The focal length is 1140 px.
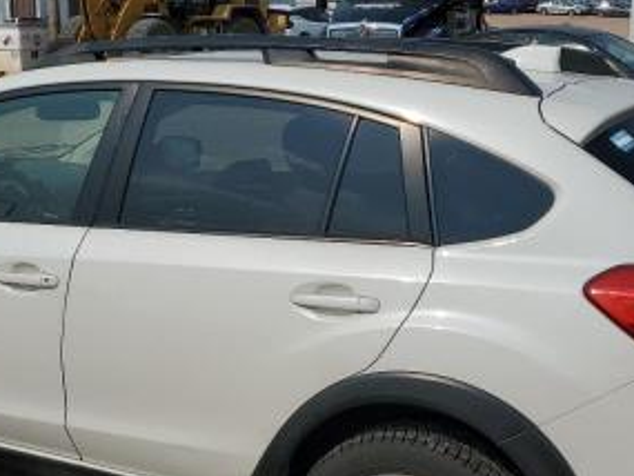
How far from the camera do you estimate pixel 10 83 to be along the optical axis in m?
3.77

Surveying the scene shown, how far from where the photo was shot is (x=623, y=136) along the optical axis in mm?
3144

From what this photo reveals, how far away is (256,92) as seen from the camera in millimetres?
3354

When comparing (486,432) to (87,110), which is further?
(87,110)

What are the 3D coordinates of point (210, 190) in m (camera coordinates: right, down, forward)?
(-0.31, -0.14, 3.33)

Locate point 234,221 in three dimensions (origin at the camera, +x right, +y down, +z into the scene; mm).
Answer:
(-235, -46, 3248)

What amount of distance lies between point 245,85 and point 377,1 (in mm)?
14444

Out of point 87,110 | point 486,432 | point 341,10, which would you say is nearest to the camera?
point 486,432

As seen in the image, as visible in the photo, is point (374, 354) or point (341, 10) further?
point (341, 10)

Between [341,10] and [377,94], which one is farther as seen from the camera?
[341,10]

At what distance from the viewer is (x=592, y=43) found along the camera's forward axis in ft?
42.2

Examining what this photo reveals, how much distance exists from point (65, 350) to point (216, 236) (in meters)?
0.61

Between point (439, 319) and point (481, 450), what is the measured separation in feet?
1.16

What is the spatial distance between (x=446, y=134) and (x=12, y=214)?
4.65ft

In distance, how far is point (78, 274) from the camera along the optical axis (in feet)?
11.0

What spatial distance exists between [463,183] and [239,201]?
65cm

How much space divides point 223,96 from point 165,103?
19 cm

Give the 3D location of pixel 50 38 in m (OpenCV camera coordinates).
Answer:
(-5.68, -4.22, 24.39)

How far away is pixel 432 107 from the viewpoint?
3.12m

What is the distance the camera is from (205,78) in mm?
3438

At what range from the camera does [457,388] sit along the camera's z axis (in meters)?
2.83

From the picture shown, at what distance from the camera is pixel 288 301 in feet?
10.0

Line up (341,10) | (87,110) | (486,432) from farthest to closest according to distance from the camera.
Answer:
(341,10) > (87,110) > (486,432)
